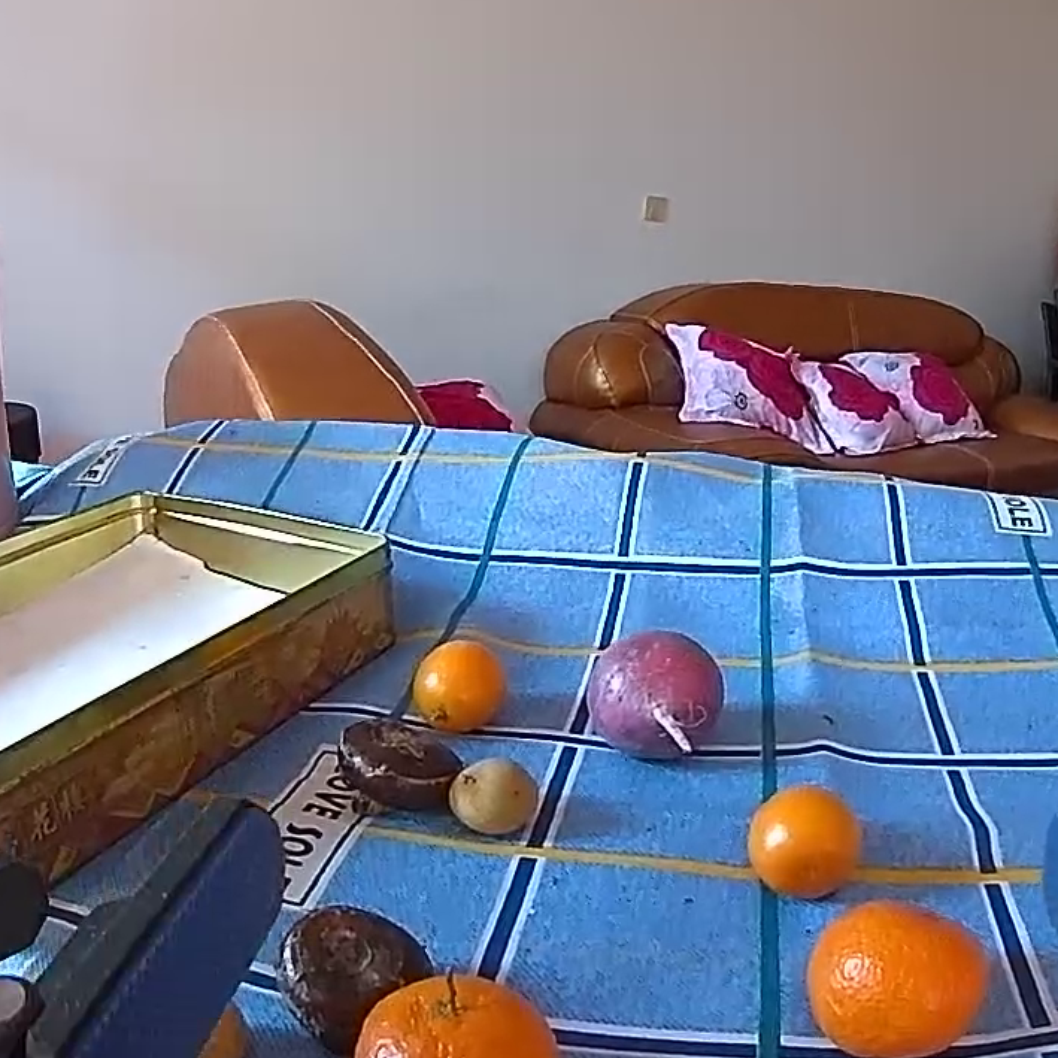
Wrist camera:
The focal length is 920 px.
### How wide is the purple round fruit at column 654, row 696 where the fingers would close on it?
5.0 cm

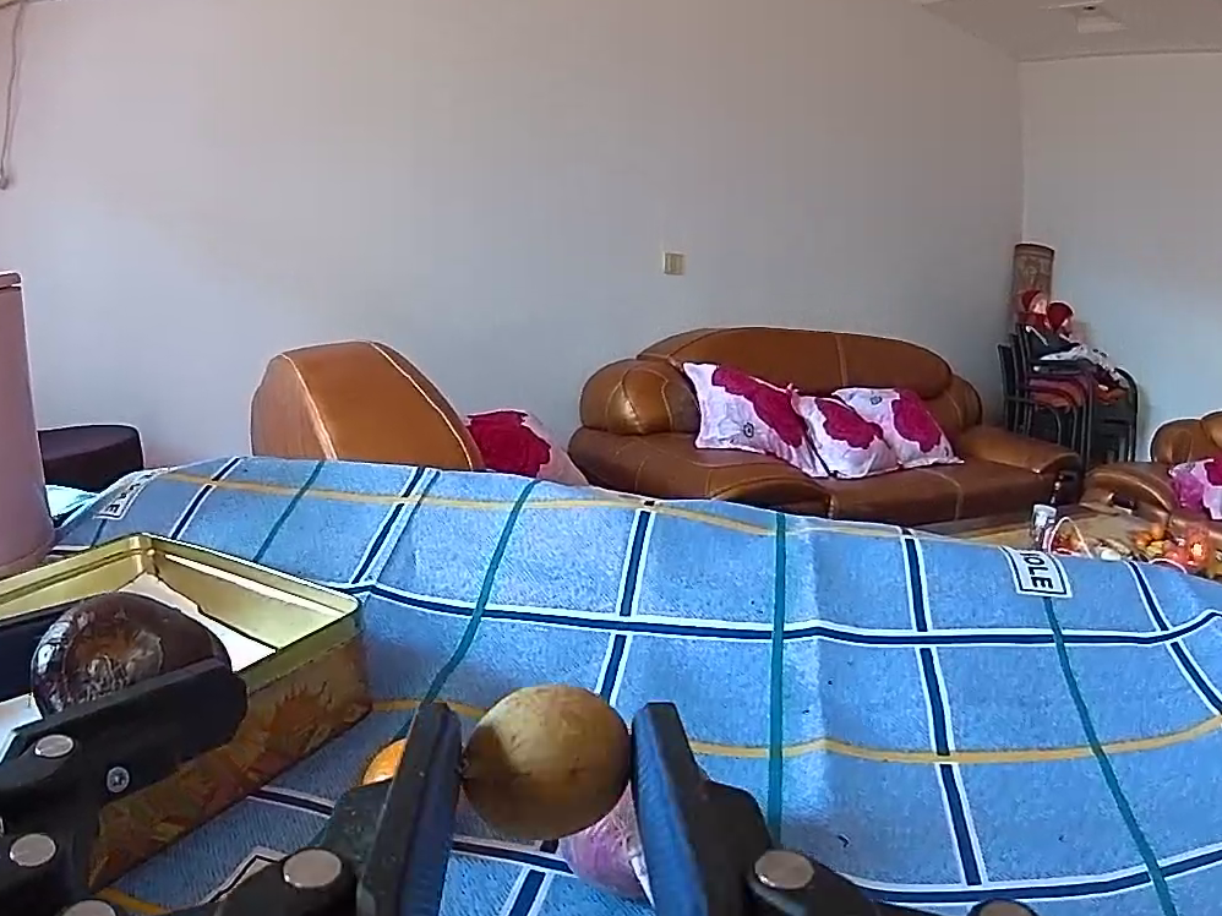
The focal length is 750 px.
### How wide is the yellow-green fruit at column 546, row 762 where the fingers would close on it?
2.7 cm

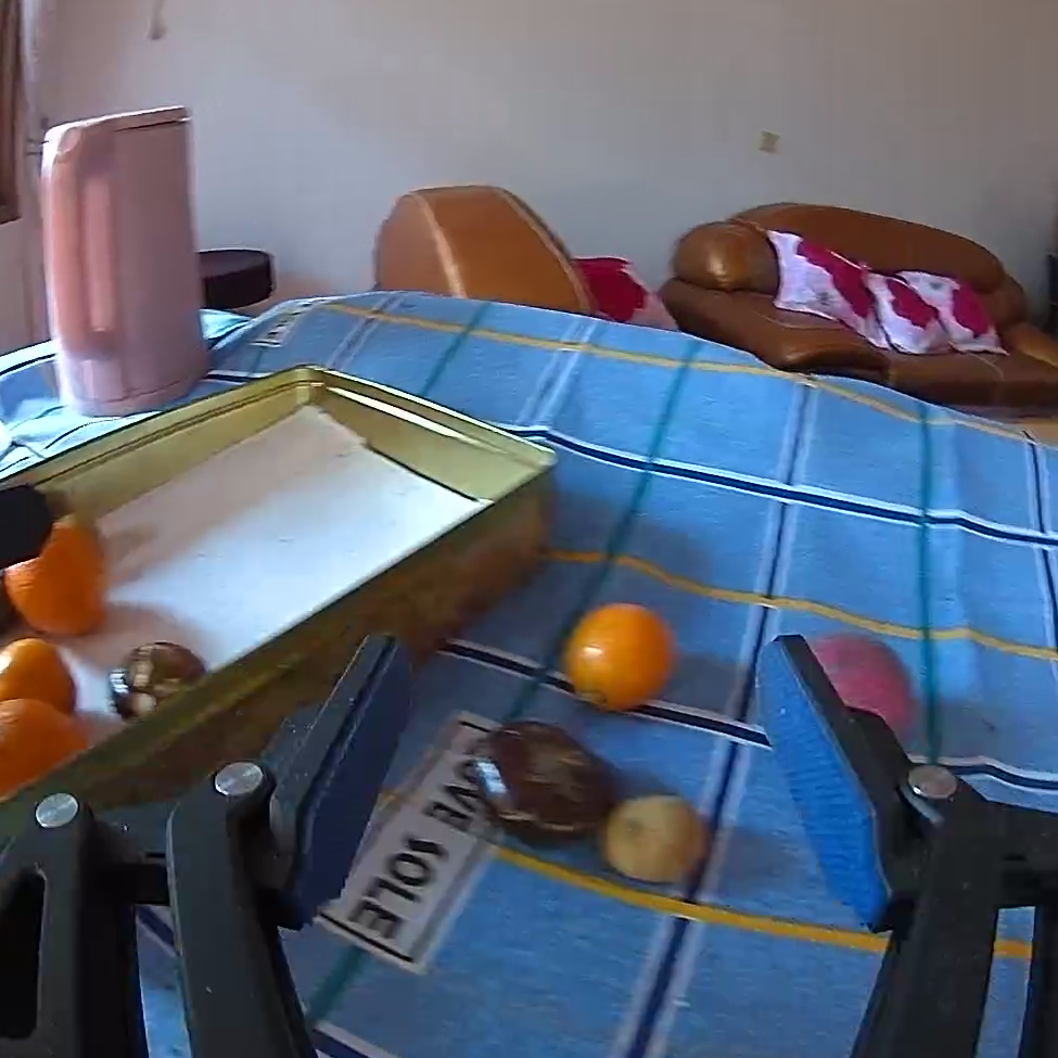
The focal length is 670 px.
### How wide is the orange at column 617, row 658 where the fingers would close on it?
3.7 cm

